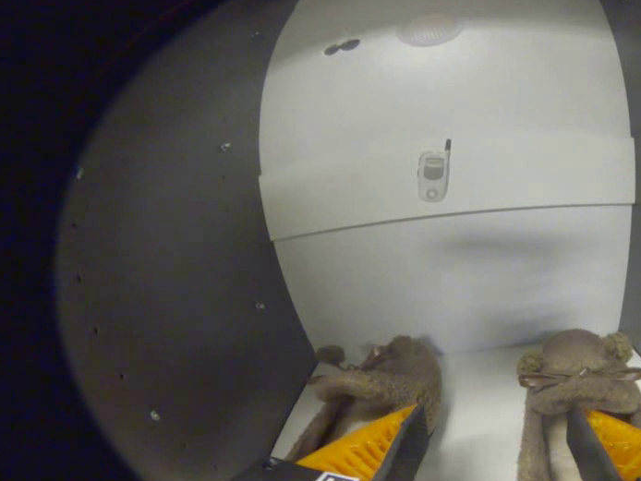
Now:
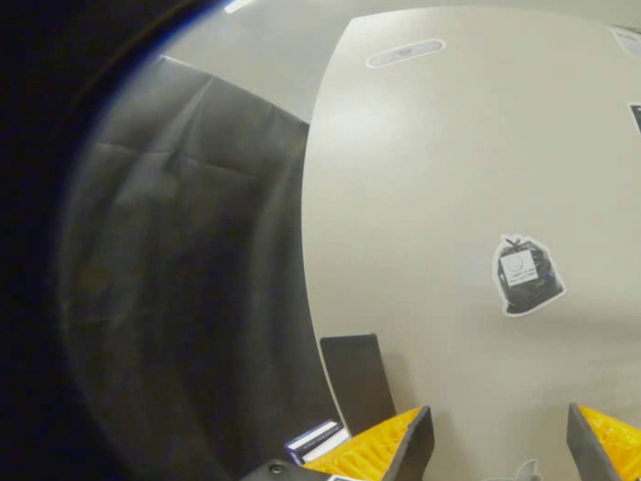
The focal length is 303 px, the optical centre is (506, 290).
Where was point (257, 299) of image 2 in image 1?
out of view
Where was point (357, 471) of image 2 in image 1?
on the gripper
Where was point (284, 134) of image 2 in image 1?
out of view
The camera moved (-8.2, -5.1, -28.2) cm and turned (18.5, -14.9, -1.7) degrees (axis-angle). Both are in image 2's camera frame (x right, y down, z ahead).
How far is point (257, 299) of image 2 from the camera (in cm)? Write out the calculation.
Match in image 1: out of view, so can't triangulate
Depth by eye ≈ 59.1 cm
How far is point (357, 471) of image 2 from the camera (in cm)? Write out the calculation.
Match in image 1: it moves with the camera, so can't triangulate
Depth by eye ≈ 7.8 cm
